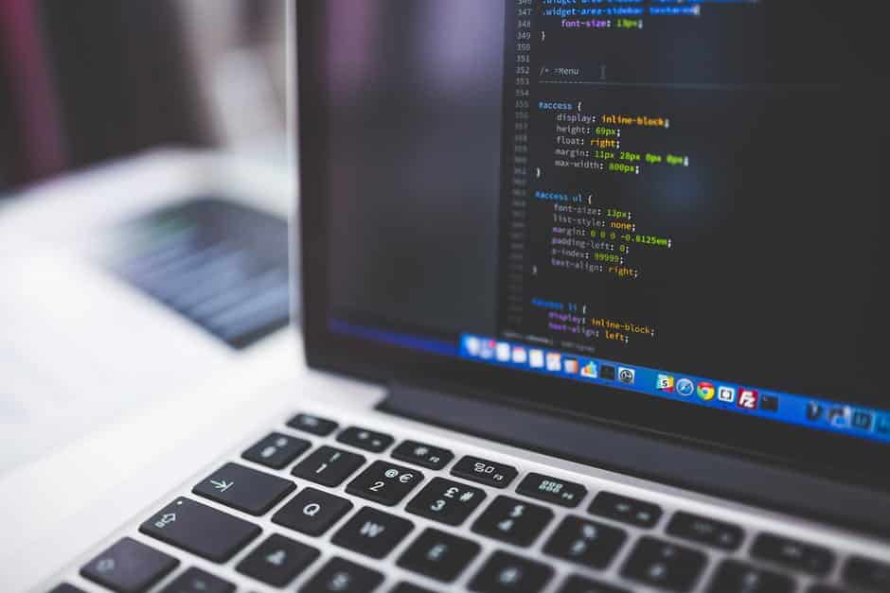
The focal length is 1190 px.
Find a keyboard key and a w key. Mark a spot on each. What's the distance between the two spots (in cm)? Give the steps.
Keyboard key: pixel (200, 530), depth ~ 31.1 cm
W key: pixel (372, 532), depth ~ 30.4 cm
Offset in the image plane ~ 4.5 cm
Depth offset = 31.1 - 30.4 = 0.7 cm
Total distance = sqrt(offset in the image plane**2 + depth offset**2) = sqrt(4.5**2 + 0.7**2) = 4.6 cm
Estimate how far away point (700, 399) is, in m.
0.327
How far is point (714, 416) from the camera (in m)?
0.325
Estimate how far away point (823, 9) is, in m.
0.293
